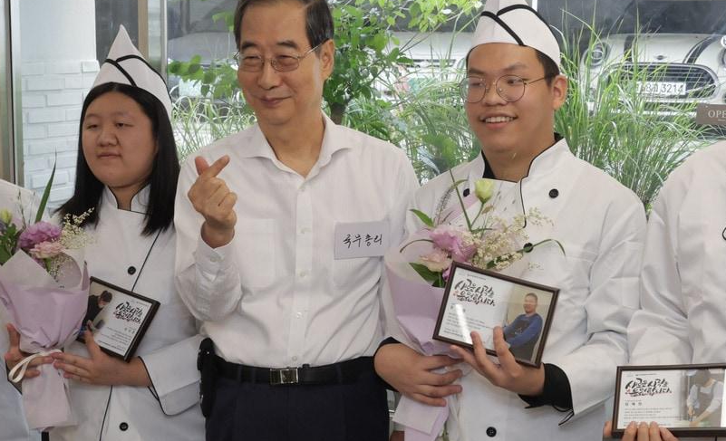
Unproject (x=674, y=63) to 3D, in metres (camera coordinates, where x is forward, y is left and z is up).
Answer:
(3.84, -1.14, 0.57)

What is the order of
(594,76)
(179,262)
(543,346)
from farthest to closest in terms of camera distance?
(594,76)
(179,262)
(543,346)

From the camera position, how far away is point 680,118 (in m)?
3.84

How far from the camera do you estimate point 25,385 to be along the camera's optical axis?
234cm

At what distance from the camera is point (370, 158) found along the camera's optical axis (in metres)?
2.32

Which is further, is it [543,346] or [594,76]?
[594,76]

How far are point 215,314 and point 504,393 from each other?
616mm

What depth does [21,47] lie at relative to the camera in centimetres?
481

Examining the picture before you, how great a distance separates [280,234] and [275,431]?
41cm

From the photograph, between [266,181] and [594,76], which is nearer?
[266,181]

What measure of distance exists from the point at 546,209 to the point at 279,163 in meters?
0.59

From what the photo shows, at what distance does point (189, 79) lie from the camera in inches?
174

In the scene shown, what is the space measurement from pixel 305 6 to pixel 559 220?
70 centimetres

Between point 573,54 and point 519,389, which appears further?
point 573,54

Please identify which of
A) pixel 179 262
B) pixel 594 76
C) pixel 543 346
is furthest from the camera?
pixel 594 76

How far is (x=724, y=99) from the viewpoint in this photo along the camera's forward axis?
3.78 meters

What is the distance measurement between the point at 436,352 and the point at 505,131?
0.44 m

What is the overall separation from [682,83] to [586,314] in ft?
6.83

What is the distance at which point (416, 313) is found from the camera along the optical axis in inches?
78.8

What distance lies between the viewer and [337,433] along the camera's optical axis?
7.04ft

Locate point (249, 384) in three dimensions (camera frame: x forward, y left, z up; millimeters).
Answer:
(2161, 231, -335)

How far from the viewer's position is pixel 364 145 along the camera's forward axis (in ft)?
7.67

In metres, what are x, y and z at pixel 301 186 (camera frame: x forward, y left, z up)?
(2.25, 0.13, 0.07)
